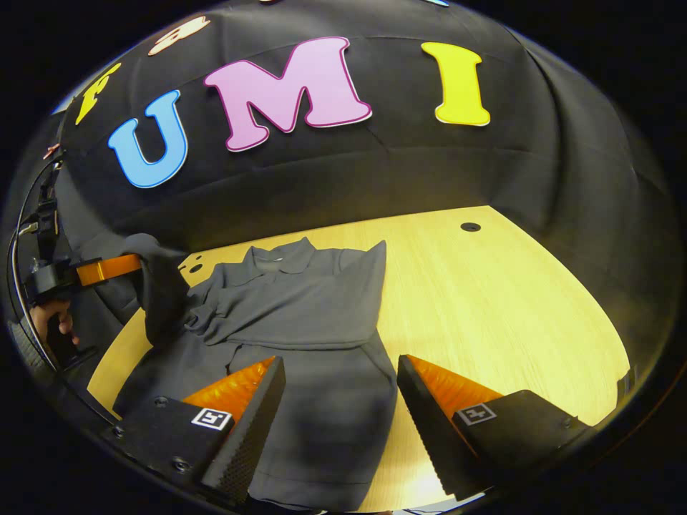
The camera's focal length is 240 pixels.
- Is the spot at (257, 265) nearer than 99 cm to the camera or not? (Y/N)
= Y.
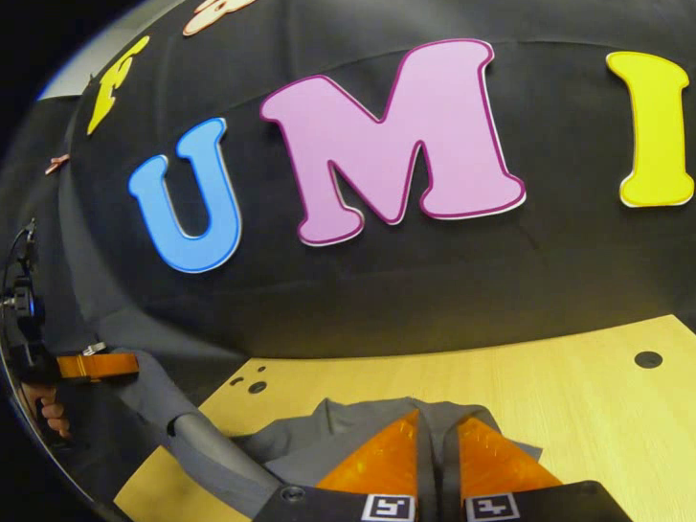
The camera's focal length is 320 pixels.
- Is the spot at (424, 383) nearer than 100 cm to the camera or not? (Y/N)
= Y.
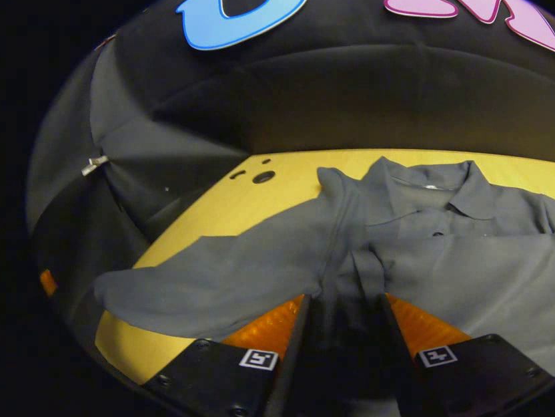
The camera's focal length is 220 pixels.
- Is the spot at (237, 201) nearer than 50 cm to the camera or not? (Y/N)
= Y.
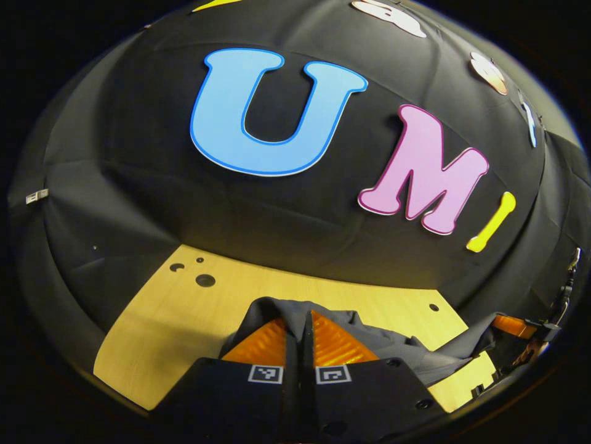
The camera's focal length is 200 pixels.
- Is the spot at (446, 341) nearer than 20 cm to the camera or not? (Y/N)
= N.
